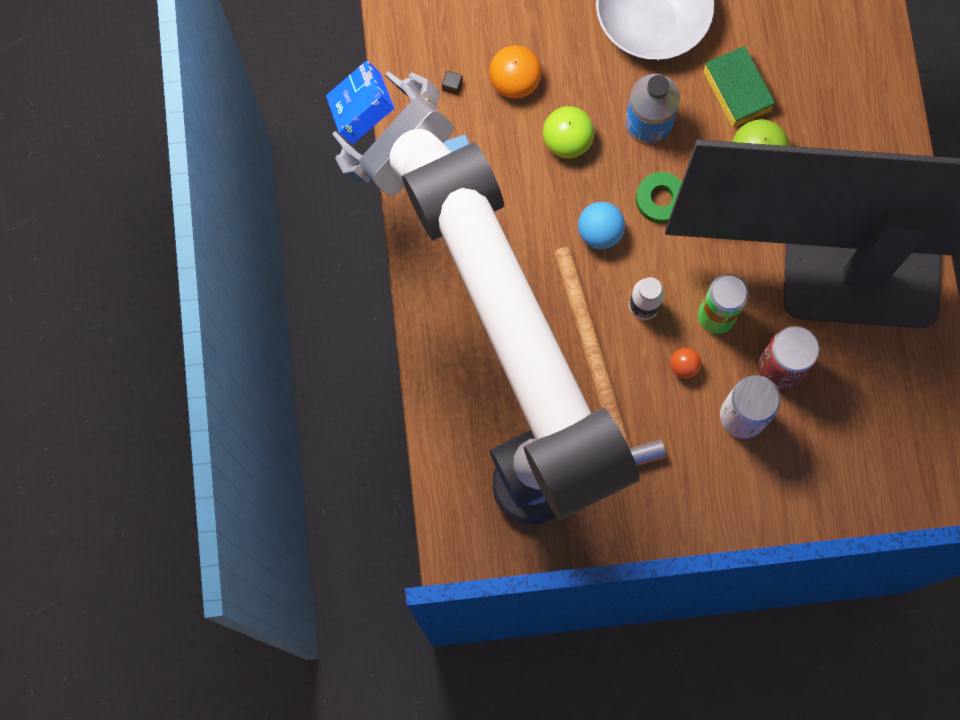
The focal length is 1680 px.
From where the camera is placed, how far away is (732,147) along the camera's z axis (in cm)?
196.5

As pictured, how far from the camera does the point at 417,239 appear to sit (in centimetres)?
241.7

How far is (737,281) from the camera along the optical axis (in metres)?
2.262

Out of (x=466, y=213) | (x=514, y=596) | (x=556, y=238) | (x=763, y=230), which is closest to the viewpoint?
(x=466, y=213)

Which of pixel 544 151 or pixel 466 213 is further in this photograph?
pixel 544 151

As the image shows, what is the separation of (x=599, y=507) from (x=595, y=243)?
370 millimetres

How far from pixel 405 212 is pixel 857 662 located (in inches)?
45.05

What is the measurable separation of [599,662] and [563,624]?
237 mm

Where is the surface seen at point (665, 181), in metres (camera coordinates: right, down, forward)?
(0.266, -0.256, 2.414)

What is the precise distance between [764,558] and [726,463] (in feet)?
1.242

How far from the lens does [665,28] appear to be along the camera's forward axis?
2.481 metres

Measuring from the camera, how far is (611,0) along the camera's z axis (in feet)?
8.113

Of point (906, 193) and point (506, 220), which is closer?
point (906, 193)

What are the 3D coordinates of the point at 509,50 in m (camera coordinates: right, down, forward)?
(0.042, -0.443, 2.411)

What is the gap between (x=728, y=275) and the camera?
89.17 inches

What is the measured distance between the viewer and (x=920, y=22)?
313.7cm

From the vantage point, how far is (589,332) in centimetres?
236.0
